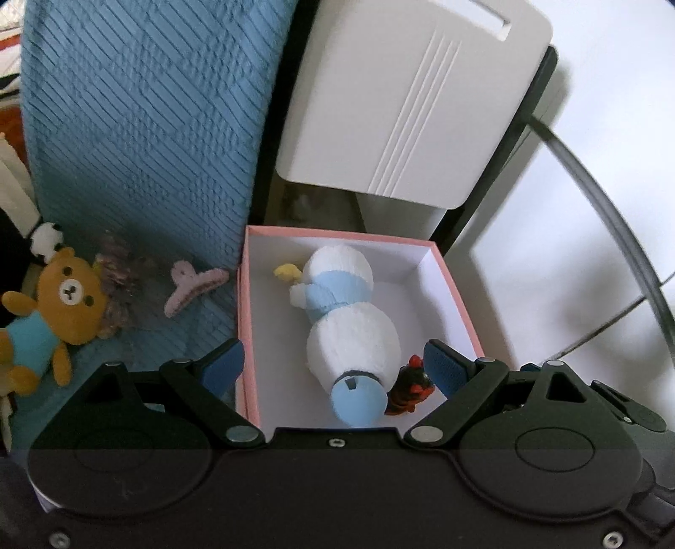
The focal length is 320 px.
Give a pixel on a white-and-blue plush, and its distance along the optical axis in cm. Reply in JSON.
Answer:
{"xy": [349, 320], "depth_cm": 40.4}

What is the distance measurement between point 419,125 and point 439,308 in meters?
0.300

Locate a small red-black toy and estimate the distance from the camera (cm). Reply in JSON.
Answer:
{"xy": [411, 390], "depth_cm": 40.4}

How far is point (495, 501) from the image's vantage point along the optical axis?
0.040 m

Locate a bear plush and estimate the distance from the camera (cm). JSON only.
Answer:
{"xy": [63, 304], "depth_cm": 30.9}

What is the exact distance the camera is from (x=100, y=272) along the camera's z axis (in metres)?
0.366

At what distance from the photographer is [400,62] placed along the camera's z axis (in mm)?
320

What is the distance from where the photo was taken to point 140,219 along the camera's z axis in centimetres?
40.3

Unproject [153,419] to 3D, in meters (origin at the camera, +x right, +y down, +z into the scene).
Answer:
(-0.043, 0.034, 0.060)

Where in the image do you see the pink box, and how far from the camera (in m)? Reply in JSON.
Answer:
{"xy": [455, 298], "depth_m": 0.497}

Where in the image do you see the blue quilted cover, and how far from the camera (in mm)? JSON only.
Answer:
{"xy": [139, 139], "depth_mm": 316}

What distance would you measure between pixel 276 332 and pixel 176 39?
40.2 cm

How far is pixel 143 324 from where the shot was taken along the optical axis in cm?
40.3

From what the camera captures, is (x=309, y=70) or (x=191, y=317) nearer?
(x=309, y=70)

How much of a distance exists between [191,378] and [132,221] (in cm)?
42.7

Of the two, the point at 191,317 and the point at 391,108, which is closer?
the point at 391,108

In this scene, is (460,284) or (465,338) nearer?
(465,338)

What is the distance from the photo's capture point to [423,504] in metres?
0.043

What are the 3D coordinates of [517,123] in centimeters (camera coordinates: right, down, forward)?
(28.1, -23.6, 40.4)

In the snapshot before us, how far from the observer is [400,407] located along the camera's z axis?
425 mm

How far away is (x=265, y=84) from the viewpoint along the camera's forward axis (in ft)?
0.960

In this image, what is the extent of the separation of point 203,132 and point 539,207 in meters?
0.551
